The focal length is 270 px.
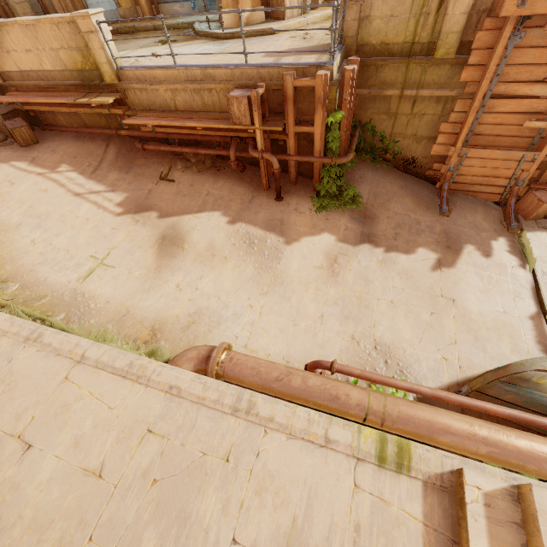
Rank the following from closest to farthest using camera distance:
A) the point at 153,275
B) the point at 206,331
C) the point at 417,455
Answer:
the point at 417,455 < the point at 206,331 < the point at 153,275

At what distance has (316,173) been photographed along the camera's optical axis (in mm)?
7703

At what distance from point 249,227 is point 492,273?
20.5ft

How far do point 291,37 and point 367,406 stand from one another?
1003cm

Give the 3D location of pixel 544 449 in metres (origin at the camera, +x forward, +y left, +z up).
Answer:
(3.54, -3.51, -2.28)

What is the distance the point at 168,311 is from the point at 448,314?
20.6 ft

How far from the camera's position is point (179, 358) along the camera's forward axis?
4.79 meters

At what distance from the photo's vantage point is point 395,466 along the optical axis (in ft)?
9.86

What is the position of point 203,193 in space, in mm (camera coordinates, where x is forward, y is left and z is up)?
(8227, 2095, 2404)

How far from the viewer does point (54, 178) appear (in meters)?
8.43

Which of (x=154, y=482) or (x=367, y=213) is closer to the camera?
(x=154, y=482)

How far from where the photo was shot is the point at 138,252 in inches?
280

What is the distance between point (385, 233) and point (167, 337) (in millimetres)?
6120

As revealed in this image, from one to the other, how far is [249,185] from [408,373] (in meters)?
6.43

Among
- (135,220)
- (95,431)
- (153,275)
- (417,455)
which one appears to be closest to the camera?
(417,455)

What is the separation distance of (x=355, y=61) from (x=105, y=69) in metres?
6.77

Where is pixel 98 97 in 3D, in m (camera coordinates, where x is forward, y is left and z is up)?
(7.89, 5.04, 5.06)

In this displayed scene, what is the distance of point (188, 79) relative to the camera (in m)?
7.24

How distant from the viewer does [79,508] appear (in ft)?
9.93

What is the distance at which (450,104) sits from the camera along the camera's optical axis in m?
7.39

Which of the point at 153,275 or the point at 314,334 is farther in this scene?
the point at 153,275

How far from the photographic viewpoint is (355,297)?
6.47 metres
